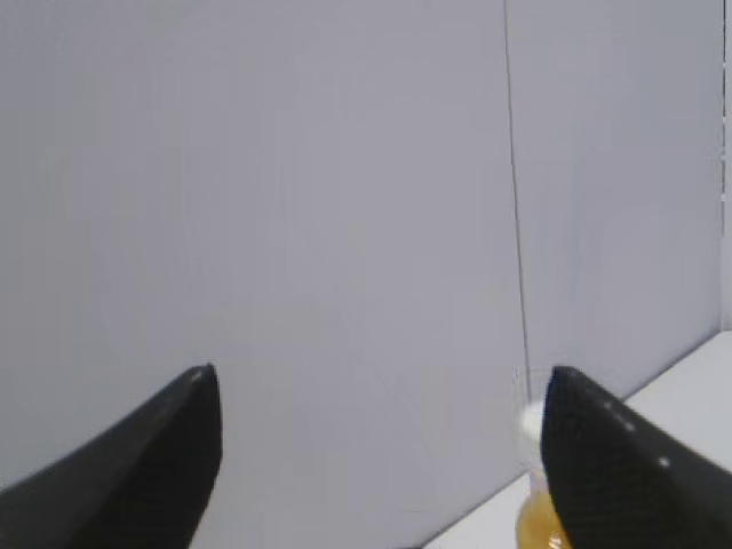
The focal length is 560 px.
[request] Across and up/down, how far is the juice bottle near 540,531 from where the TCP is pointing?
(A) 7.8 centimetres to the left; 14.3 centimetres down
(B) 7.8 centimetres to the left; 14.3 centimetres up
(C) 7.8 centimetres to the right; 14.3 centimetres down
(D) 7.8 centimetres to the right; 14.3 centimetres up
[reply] C
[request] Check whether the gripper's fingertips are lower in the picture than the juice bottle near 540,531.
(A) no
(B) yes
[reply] A
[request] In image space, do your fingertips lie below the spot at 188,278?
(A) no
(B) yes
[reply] B
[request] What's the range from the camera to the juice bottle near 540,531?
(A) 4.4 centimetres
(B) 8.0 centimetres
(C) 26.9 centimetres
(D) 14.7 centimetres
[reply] C
